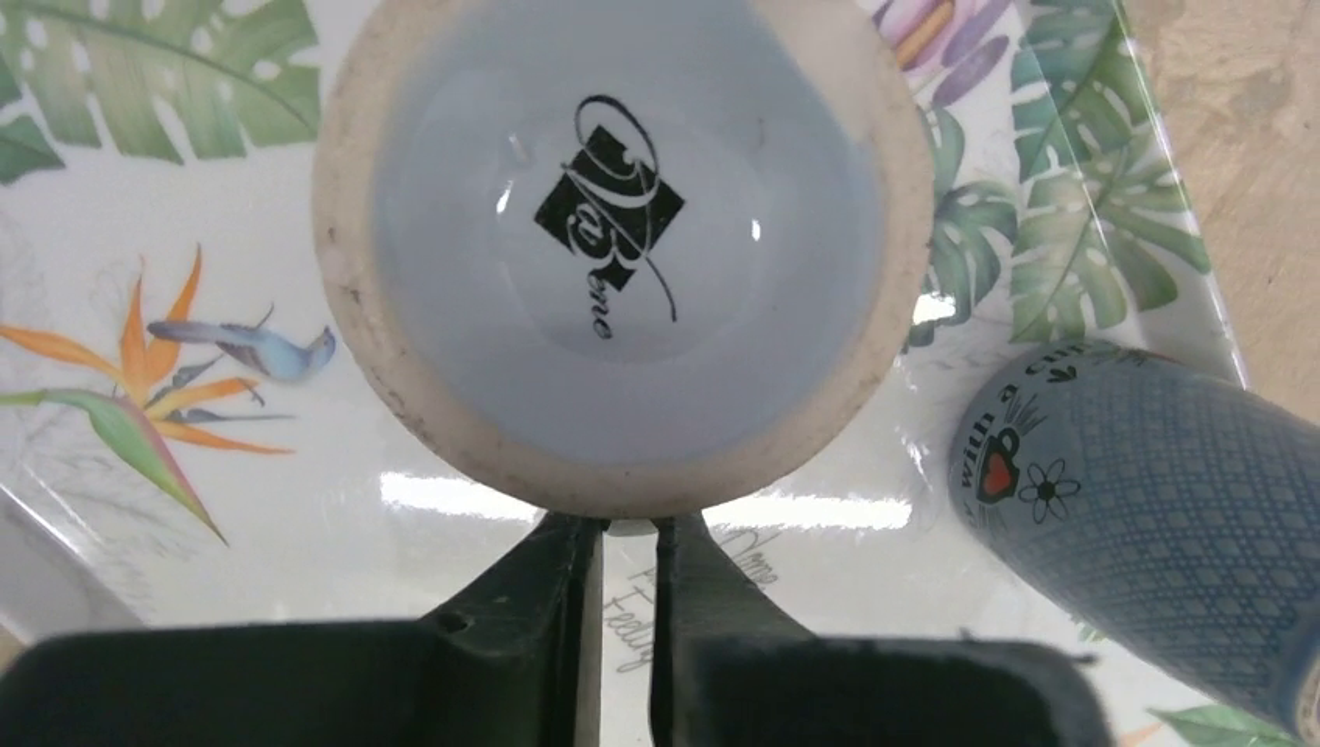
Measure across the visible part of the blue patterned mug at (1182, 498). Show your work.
Physical span ≈ 6.0 cm
Edges: (1113, 638), (1238, 388)
Span in pixels = sqrt((1238 - 1113)^2 + (638 - 388)^2) = 280 px
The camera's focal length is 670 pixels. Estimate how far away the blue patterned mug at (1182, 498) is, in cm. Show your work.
Depth = focal length * physical span / span in pixels = 670 * 6.0 / 280 = 14.4 cm
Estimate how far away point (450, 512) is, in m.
0.183
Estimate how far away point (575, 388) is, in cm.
10.5
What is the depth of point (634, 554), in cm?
19.1
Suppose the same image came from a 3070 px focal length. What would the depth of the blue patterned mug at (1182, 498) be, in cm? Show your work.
Depth = focal length * physical span / span in pixels = 3070 * 6.0 / 280 = 65.8 cm
